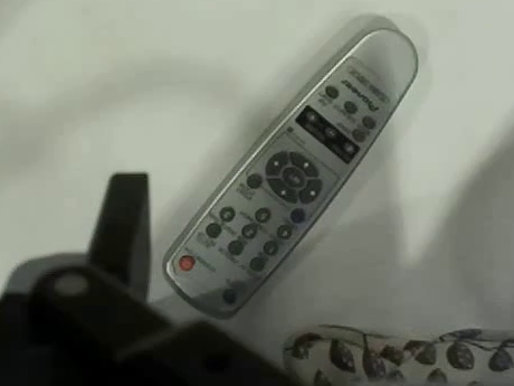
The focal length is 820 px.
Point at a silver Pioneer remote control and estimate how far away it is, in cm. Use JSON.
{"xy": [292, 173], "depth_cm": 39.5}
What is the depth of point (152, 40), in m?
0.401
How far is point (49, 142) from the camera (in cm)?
40.0
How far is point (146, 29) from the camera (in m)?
0.400
